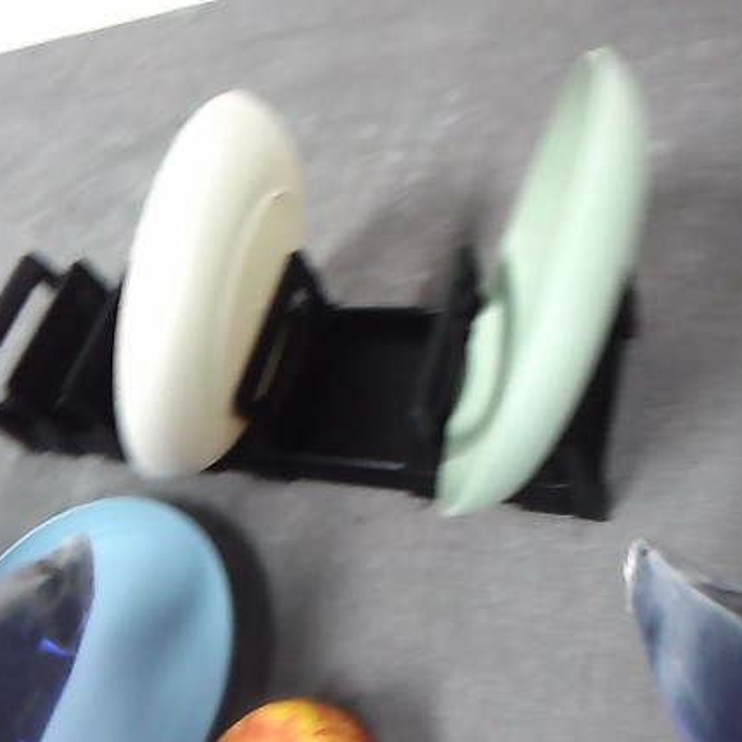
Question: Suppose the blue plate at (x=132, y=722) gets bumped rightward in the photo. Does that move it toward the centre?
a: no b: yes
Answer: b: yes

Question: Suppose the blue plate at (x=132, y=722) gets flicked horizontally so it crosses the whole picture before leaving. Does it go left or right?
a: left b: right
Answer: b: right

